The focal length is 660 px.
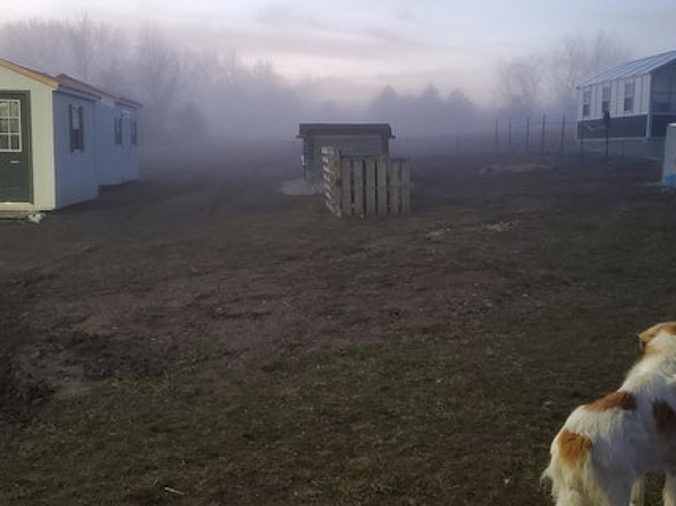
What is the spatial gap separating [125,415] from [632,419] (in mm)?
3883

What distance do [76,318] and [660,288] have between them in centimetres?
737

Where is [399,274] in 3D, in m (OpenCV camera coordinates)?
(0.90, 0.31, 9.66)

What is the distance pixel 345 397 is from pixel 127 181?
844 inches

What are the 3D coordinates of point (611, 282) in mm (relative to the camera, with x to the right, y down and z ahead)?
(3736, 399, 8881)

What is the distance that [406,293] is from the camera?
8688 mm

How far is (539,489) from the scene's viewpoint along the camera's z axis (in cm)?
407

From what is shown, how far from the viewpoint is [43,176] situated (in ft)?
52.8

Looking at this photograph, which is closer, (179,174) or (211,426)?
(211,426)

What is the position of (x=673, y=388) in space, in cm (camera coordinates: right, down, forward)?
(178, 72, 345)

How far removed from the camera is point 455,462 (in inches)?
174

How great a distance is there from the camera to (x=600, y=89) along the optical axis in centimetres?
3415

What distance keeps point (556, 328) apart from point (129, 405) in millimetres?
4351

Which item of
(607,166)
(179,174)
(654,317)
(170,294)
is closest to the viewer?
(654,317)

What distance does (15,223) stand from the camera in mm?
14988

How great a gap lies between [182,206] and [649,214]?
462 inches

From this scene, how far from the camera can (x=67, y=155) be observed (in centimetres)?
1698

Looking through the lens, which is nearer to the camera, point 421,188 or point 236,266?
point 236,266

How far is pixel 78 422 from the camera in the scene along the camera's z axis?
534cm

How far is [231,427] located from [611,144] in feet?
102

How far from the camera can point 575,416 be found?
3.10 meters

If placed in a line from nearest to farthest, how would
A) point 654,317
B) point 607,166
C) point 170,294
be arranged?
point 654,317 → point 170,294 → point 607,166

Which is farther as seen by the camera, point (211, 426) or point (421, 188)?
point (421, 188)
